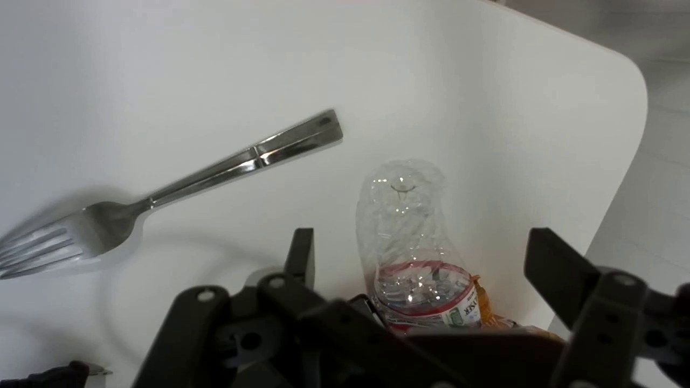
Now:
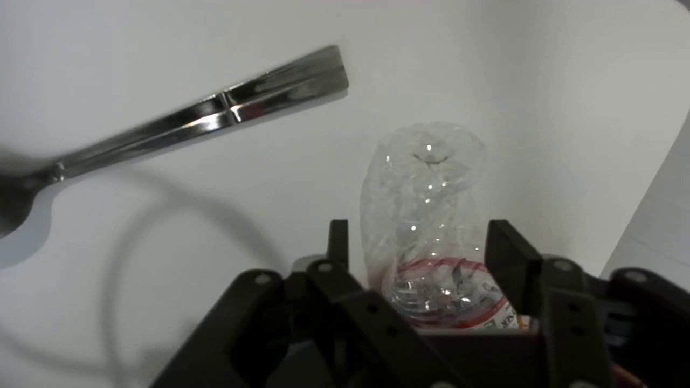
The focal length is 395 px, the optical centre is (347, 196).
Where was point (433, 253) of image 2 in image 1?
[413, 257]
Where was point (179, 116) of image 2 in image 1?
[228, 162]
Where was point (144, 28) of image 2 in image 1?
[206, 109]
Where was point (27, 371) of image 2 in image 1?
[123, 339]
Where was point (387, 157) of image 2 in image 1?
[372, 187]
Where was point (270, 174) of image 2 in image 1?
[289, 199]
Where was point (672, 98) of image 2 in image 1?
[618, 127]
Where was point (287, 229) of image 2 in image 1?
hidden
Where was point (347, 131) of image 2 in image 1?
[345, 166]
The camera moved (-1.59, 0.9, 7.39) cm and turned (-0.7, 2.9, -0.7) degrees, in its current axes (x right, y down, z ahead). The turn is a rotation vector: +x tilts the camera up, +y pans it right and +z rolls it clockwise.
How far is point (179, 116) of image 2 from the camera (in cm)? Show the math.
In image 1: (228, 162)
Lens distortion: small
Without the rotation = (228, 162) rotated by (0.7, -2.9, 0.7) degrees = (206, 155)
Disparity in y = 155 − 116 = 39 px
Pixels from centre = 155 − 196 = -41 px
Depth = (focal length × move down − pixels from centre × move ahead) ÷ disparity = (395 × 0.9 − (-41) × 7.39) ÷ 39 = (355.5 − (-302.99)) ÷ 39 = 658.49 ÷ 39 = 16.9 cm
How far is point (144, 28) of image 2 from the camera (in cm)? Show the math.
In image 1: (206, 109)
Lens distortion: small
Without the rotation = (206, 109) rotated by (0.7, -2.9, 0.7) degrees = (184, 100)
Disparity in y = 100 − 28 = 72 px
Pixels from centre = 100 − 196 = -96 px
Depth = (focal length × move down − pixels from centre × move ahead) ÷ disparity = (395 × 0.9 − (-96) × 7.39) ÷ 72 = (355.5 − (-709.44)) ÷ 72 = 1064.94 ÷ 72 = 14.8 cm
